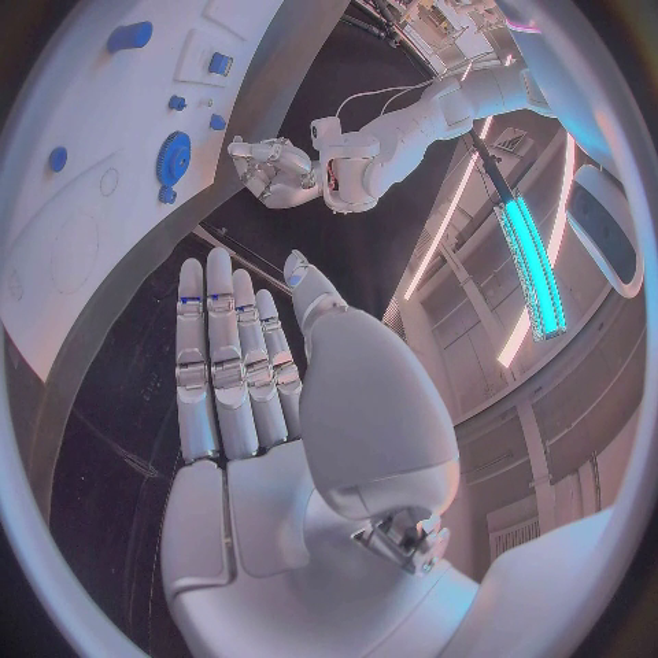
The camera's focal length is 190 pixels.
Input: Depth reading at the spot at pixel 465,310?
Output: 2.31 metres.
Input: Depth reading at the spot at pixel 431,350?
Output: 2.28 metres.
Input: Depth reading at the spot at pixel 422,320?
Output: 2.61 metres.
Input: Depth reading at the spot at pixel 383,232?
Output: 1.18 metres.
